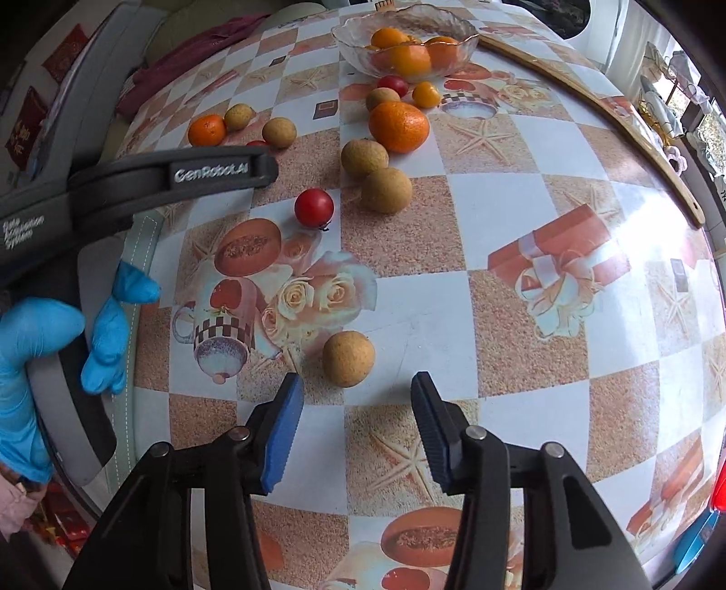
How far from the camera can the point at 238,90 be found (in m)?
0.23

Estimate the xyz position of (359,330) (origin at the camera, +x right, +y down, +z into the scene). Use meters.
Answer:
(0.001, 0.010, 0.139)

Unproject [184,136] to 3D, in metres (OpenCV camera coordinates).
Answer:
(-0.204, -0.205, 0.236)

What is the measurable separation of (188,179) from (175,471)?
0.321ft

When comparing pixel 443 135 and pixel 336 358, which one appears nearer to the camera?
pixel 336 358

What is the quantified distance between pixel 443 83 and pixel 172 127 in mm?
342

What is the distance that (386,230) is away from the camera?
0.489 ft

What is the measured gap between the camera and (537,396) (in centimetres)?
11.2

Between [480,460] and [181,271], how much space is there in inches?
8.48

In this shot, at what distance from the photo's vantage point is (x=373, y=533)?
112 mm

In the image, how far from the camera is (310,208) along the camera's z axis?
0.467ft

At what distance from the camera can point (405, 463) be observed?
0.392 ft

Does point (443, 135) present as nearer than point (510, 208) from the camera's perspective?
No

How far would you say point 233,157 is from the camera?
0.317ft

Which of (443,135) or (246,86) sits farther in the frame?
(246,86)

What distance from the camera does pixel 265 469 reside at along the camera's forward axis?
0.213 ft

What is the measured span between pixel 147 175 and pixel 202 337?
11.9 centimetres

